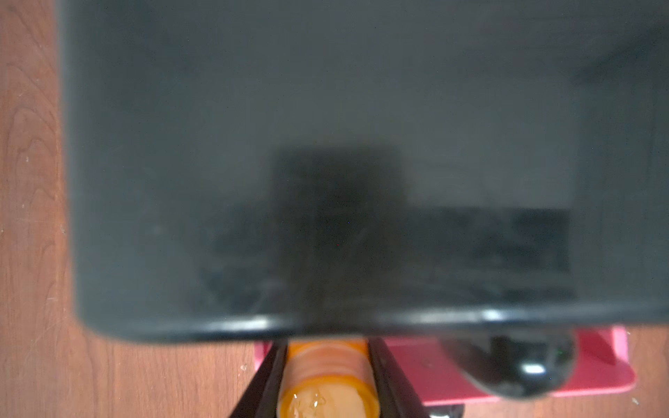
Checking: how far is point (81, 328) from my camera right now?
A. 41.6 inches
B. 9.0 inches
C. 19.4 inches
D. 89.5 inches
B.
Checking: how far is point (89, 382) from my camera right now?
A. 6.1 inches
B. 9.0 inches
B.
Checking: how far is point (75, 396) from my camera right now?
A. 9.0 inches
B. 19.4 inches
A.
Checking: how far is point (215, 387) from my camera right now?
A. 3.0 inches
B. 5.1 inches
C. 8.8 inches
C.
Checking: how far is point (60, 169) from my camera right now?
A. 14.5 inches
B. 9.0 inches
B.
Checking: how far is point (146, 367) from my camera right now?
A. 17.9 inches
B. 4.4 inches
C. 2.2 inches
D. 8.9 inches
D.
